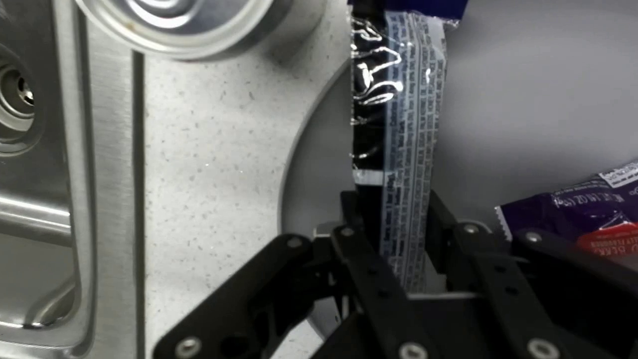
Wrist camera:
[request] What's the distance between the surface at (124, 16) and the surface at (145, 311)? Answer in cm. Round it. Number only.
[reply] 23
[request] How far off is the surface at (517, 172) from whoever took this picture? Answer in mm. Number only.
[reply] 194
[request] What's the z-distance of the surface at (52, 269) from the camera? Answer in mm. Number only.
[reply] 323
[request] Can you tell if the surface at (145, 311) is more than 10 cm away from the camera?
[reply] Yes
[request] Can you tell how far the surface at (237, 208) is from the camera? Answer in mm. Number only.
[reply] 220
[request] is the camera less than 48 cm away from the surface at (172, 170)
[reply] Yes
